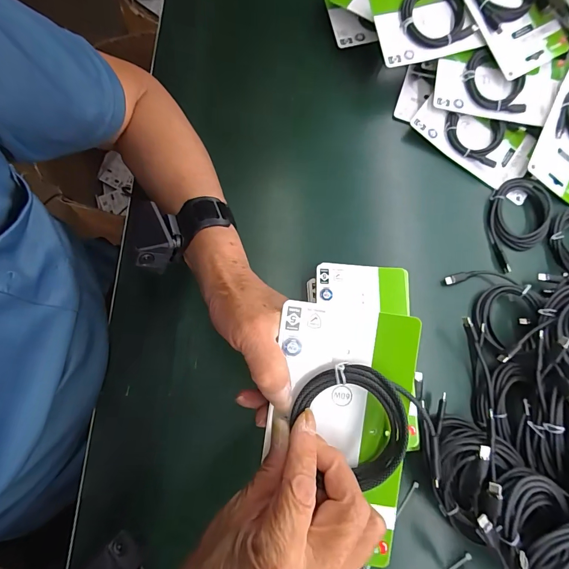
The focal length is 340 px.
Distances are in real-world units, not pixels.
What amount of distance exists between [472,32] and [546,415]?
1.476ft

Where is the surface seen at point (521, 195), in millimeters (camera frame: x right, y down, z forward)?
(307, -116, 428)

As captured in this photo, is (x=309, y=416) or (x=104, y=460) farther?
(x=104, y=460)

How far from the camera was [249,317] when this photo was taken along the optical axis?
0.760ft

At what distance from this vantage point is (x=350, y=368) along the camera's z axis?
238 mm

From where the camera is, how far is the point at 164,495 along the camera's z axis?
12.98 inches

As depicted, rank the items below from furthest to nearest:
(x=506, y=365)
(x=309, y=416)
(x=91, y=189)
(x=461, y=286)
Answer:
1. (x=91, y=189)
2. (x=461, y=286)
3. (x=506, y=365)
4. (x=309, y=416)

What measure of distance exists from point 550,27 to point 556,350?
411 millimetres

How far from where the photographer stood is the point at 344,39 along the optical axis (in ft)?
1.548

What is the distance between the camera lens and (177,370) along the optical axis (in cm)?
36.5

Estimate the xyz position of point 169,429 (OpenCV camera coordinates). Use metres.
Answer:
(-0.115, 0.145, 0.354)

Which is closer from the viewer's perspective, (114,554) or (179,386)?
(114,554)

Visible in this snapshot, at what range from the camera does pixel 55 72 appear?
0.833 ft

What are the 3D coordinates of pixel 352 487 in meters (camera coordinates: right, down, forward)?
(0.041, 0.121, 0.208)

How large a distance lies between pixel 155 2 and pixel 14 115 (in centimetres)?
104.8

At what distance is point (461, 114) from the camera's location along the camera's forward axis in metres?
0.432

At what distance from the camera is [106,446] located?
0.335 meters

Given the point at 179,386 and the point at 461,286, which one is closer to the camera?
the point at 179,386

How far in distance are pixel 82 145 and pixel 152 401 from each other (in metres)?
0.257

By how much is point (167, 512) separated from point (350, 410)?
0.674ft

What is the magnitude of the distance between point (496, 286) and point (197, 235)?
339mm

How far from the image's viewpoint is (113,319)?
35.6cm

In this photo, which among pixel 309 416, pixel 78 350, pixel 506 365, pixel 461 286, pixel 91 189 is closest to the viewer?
pixel 309 416
